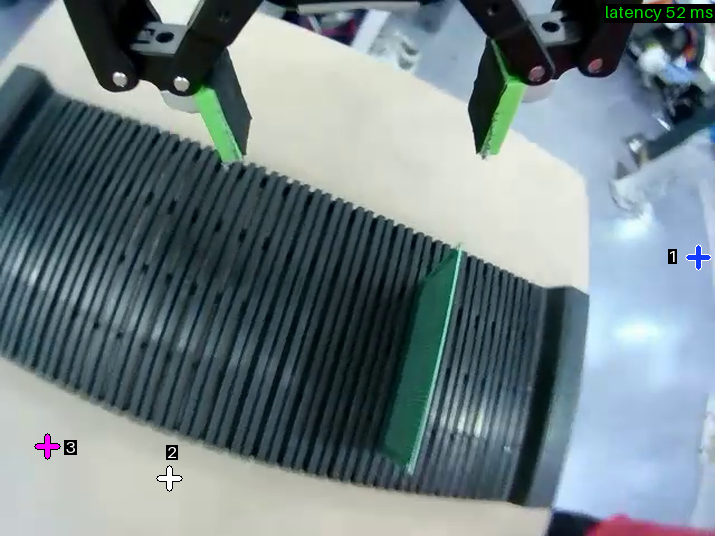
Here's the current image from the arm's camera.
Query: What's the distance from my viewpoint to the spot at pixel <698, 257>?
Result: 204.0 centimeters
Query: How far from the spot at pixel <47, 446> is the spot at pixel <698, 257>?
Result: 311.5 centimeters
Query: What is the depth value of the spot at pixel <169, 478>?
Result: 20.8 centimeters
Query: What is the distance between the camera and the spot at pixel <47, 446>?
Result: 18.3 centimeters
